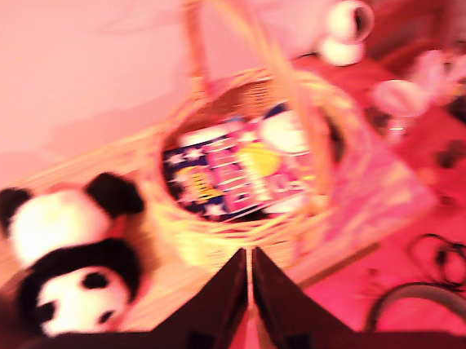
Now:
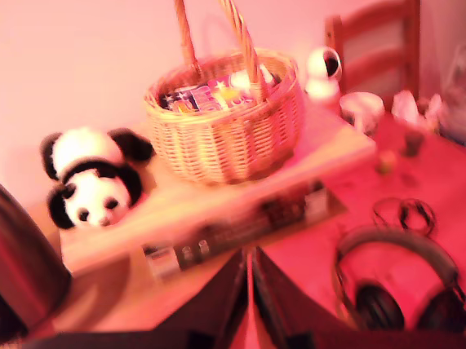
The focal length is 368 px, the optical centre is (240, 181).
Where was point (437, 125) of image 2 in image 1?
[463, 93]
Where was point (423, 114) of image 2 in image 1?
[449, 76]
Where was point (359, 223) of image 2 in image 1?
[392, 267]
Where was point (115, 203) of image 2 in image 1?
[110, 312]
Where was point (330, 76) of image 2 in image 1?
[357, 38]
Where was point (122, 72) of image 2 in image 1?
[92, 56]
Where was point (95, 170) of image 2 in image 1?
[79, 276]
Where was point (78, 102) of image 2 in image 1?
[35, 101]
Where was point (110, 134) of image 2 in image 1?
[88, 189]
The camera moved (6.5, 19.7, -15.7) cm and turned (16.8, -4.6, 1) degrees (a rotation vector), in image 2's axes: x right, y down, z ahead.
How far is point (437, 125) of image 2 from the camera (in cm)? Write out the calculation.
Match in image 1: (463, 93)
Lens distortion: small
With the camera's turn undone = (463, 93) rotated by (-16.8, 4.6, -1) degrees = (498, 197)
Disparity in y = 197 - 125 = 72 px
Pixels from centre = 197 - 181 = 16 px
Depth = (focal length * move down - pixels from centre * move ahead) / disparity = (368 * 19.7 - 16 * (-15.7)) / 72 = (7249.6 - (-251.2)) / 72 = 7500.8 / 72 = 104.2 cm
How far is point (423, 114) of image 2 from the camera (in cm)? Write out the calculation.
Match in image 1: (449, 76)
Lens distortion: small
With the camera's turn undone = (449, 76) rotated by (-16.8, 4.6, -1) degrees = (479, 180)
Disparity in y = 180 - 114 = 66 px
Pixels from centre = 180 - 181 = -1 px
Depth = (focal length * move down - pixels from centre * move ahead) / disparity = (368 * 19.7 - (-1) * (-15.7)) / 66 = (7249.6 - 15.7) / 66 = 7233.9 / 66 = 109.6 cm
